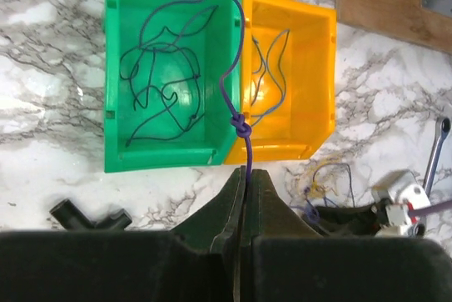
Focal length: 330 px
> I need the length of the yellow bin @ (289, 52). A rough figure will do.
About 183 mm.
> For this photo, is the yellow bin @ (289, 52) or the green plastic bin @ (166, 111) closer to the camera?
The green plastic bin, by the look of it.
